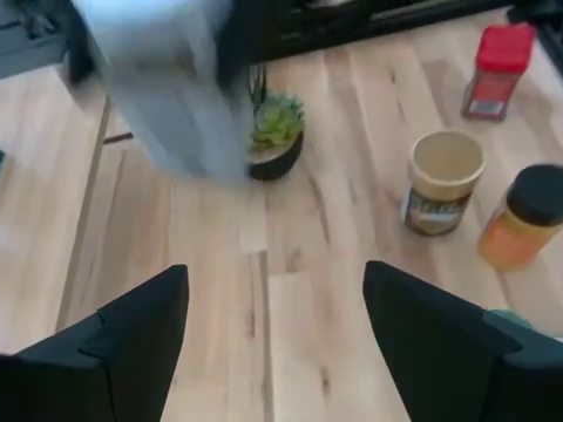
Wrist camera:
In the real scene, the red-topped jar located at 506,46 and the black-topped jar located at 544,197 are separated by 20.3 centimetres, point to point.
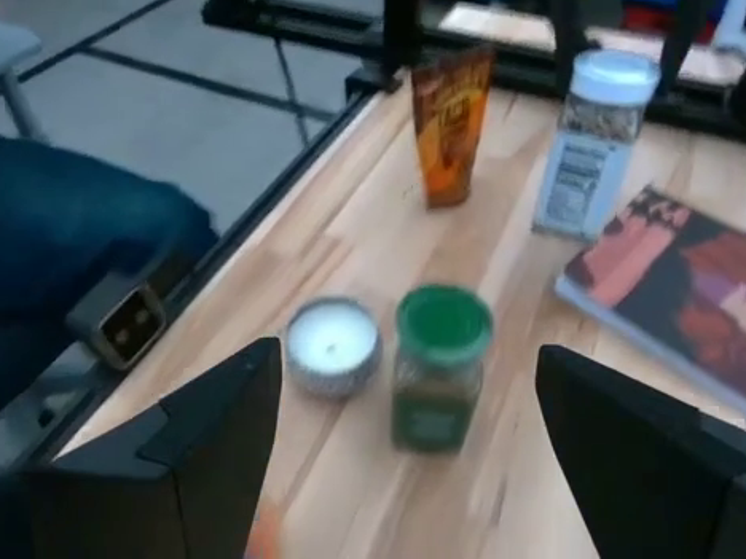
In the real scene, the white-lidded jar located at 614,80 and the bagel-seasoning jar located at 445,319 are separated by 15.1 centimetres, point to point.
